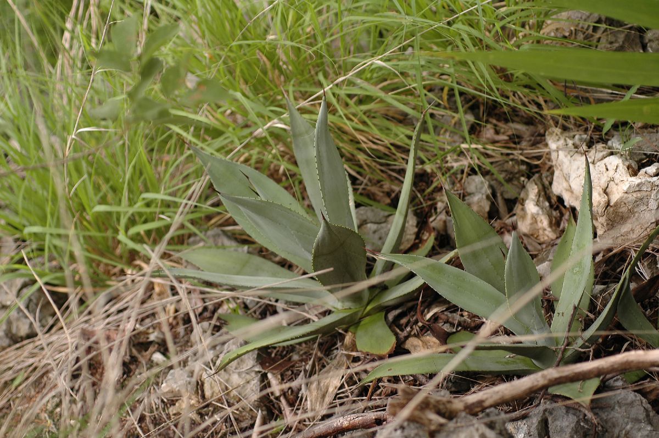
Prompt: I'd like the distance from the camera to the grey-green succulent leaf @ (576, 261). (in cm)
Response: 87.0 cm

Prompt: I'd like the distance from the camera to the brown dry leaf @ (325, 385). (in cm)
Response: 104.3 cm

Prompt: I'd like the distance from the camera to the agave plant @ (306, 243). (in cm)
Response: 103.0 cm

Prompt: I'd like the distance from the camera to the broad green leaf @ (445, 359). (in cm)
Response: 87.8 cm

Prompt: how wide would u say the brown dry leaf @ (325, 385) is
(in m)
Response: 0.036 m

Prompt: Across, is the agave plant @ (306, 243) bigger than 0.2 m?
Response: yes

